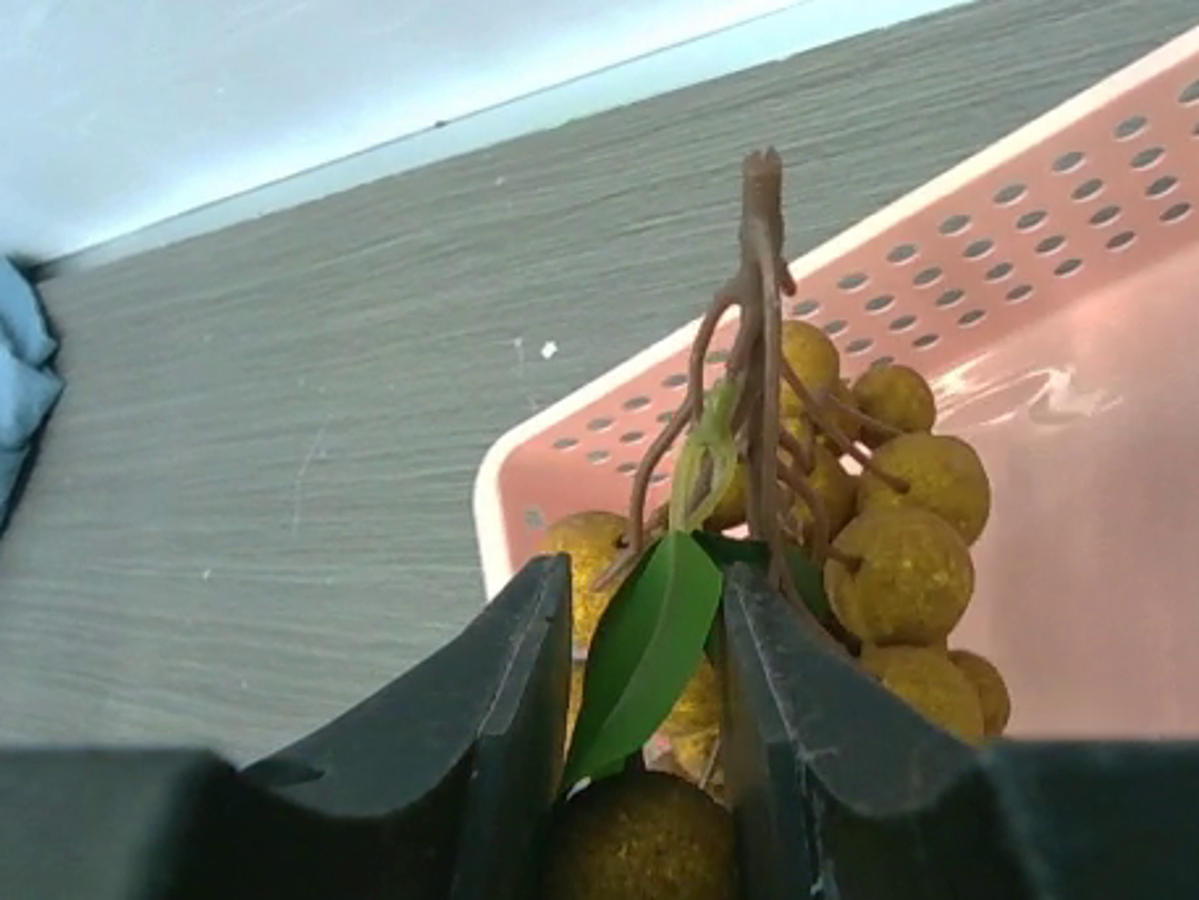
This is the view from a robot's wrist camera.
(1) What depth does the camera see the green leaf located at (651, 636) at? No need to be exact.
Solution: I'd say 5in.
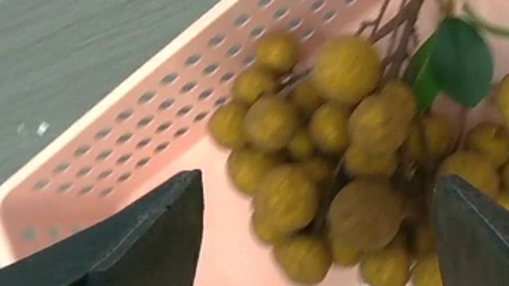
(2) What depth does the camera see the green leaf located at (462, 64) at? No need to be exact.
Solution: I'd say 9in.
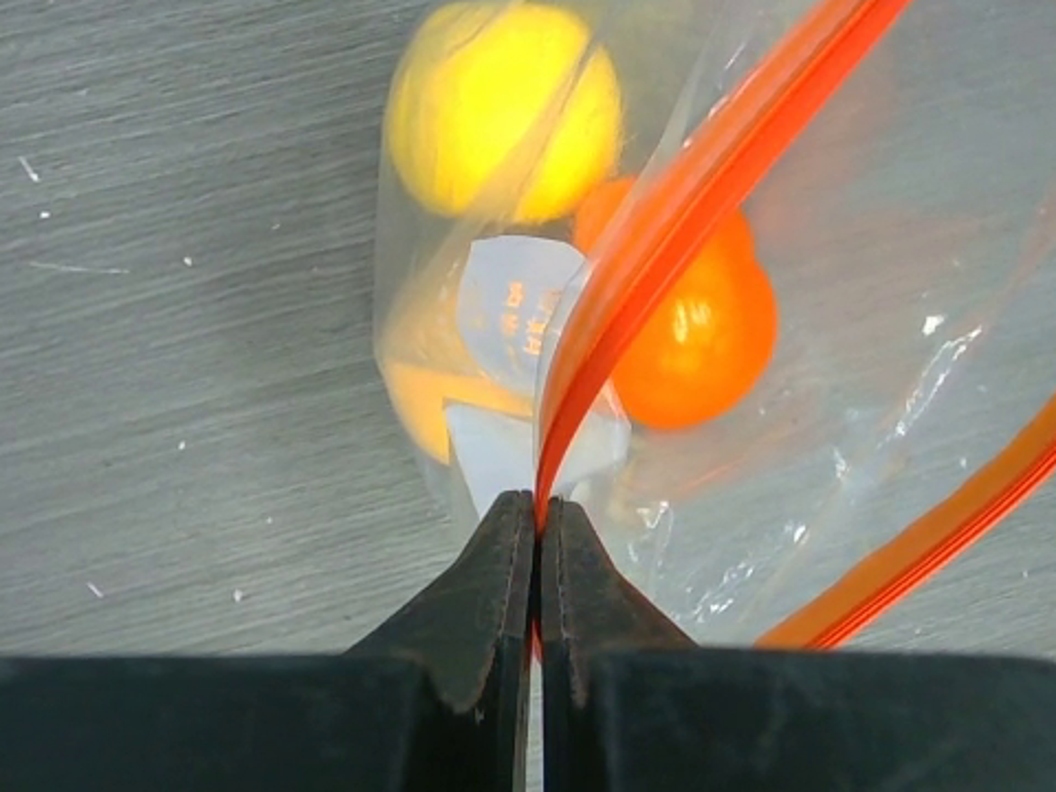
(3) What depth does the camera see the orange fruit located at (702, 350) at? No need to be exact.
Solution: I'd say 12in.
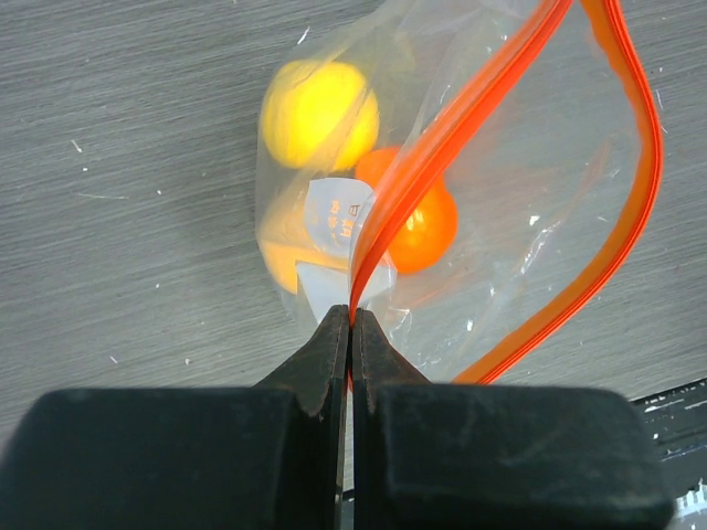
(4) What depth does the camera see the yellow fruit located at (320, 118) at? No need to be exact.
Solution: I'd say 11in.
